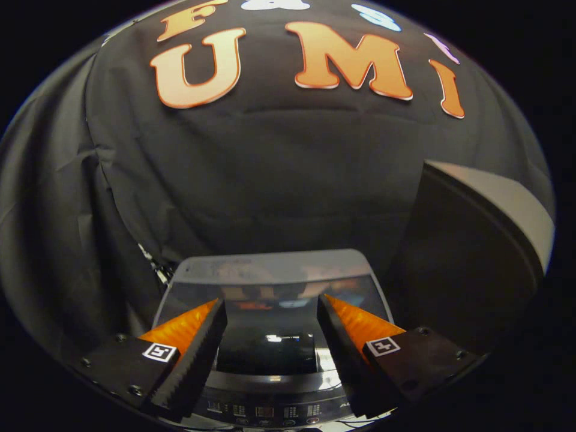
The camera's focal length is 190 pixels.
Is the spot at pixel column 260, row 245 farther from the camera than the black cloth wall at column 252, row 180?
Yes.

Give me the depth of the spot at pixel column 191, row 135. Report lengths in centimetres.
46.8

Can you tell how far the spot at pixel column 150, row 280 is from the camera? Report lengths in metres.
0.618

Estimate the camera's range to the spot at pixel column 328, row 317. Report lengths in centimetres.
11.6

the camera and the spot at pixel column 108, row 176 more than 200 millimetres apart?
Yes.

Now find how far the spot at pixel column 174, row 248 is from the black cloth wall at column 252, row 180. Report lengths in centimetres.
48.1

